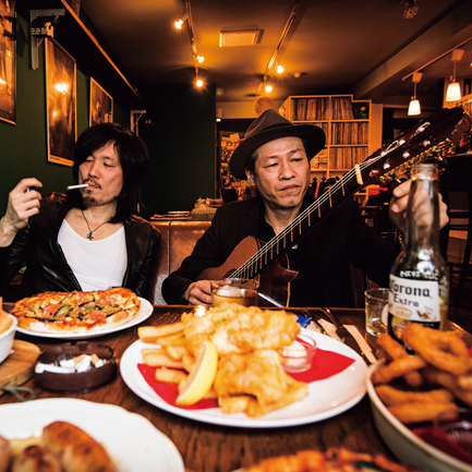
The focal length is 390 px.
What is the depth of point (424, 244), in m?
0.53
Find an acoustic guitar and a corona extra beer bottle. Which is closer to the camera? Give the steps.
Acoustic guitar: at (336, 195), depth ≈ 99.8 cm
Corona extra beer bottle: at (419, 259), depth ≈ 53.2 cm
Comparison: 53.2 < 99.8
Closer: corona extra beer bottle
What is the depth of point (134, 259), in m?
1.30
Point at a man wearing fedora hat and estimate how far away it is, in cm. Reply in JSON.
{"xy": [277, 209], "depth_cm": 128.5}
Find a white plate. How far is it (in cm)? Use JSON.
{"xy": [288, 415], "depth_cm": 42.0}
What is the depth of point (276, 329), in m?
0.49
